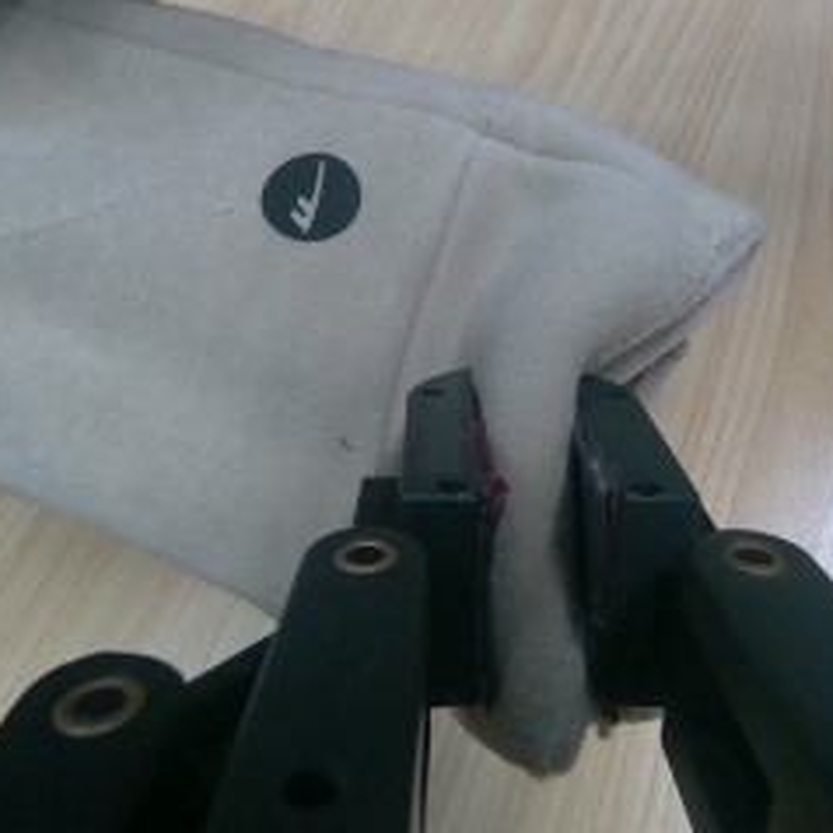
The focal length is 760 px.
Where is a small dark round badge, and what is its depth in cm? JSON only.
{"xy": [313, 190], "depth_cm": 13.8}
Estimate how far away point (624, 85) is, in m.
0.257
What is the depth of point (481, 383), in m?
0.107
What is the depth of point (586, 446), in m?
0.091
